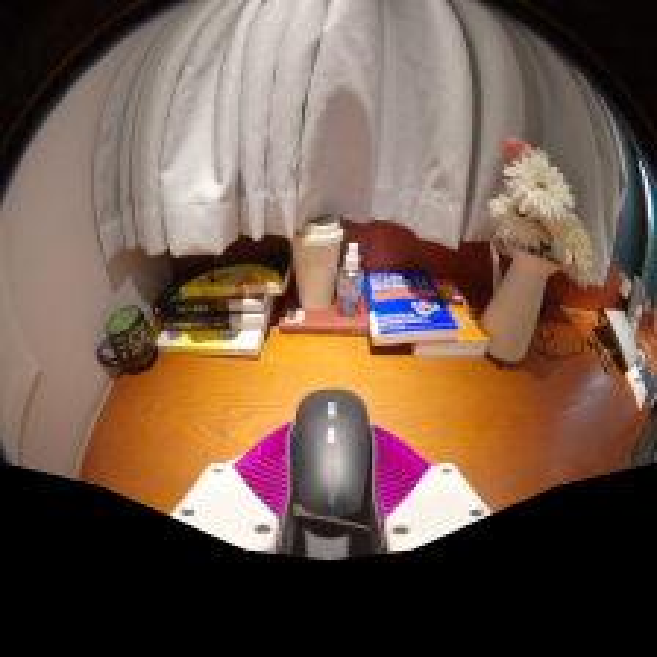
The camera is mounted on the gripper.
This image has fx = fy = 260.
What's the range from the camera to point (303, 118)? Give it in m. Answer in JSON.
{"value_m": 0.25}

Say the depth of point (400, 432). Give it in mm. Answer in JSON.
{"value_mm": 316}

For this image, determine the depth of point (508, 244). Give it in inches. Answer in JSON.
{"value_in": 14}

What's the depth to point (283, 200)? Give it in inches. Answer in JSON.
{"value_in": 12}

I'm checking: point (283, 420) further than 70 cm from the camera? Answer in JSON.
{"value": false}

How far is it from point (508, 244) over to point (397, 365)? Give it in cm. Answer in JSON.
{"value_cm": 30}

